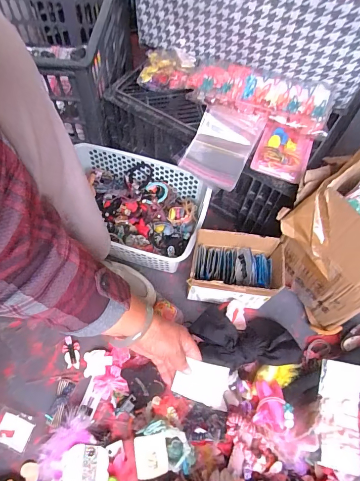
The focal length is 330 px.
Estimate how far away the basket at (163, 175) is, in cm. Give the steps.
Opposite edges: (76, 152), (212, 189)
Actual size ≈ 27.2 cm
Size in pixels = √((212 − 76)² + (189 − 152)²) = 141 px
Depth = focal length × actual size / size in pixels = 330 × 27.2 / 141 = 63.7 cm
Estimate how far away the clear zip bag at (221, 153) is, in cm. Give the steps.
Opposite edges: (238, 112), (203, 182)
Actual size ≈ 12.6 cm
Size in pixels = √((238 − 203)² + (182 − 112)²) = 78 px
Depth = focal length × actual size / size in pixels = 330 × 12.6 / 78 = 53.3 cm
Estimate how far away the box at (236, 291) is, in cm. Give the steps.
Opposite edges: (187, 280), (285, 279)
Actual size ≈ 16.5 cm
Size in pixels = √((285 − 187)² + (280 − 279)²) = 98 px
Depth = focal length × actual size / size in pixels = 330 × 16.5 / 98 = 55.6 cm
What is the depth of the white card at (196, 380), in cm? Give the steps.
Opposite edges: (174, 375), (228, 389)
Actual size ≈ 8.2 cm
Size in pixels = √((228 − 174)² + (389 − 375)²) = 56 px
Depth = focal length × actual size / size in pixels = 330 × 8.2 / 56 = 48.3 cm
